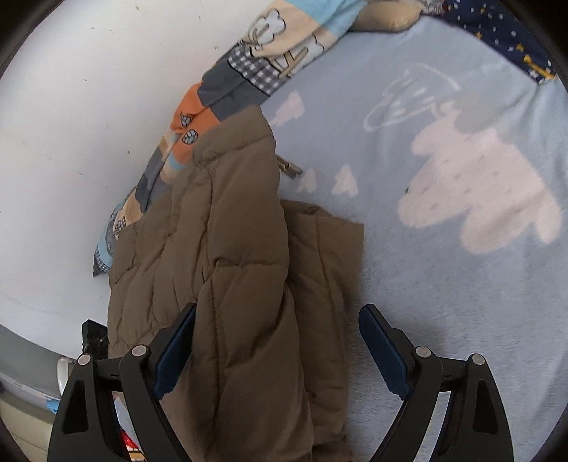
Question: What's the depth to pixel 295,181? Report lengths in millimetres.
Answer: Roughly 235 millimeters

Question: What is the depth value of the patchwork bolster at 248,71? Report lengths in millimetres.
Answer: Roughly 343 millimeters

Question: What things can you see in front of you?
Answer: A brown garment, a grey patterned sheet, patchwork bedding, a dark starry cushion and black gripper fingers.

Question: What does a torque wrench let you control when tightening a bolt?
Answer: How much torque is applied.

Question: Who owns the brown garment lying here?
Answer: I can't tell from the photo.

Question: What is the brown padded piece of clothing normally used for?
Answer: It is normally worn to keep a person warm.

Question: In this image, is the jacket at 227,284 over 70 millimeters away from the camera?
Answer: Yes

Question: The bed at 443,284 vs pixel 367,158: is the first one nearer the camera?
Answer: Yes

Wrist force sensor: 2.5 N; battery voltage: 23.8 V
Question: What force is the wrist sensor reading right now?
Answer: The wrist force sensor is reading 2.5 N.

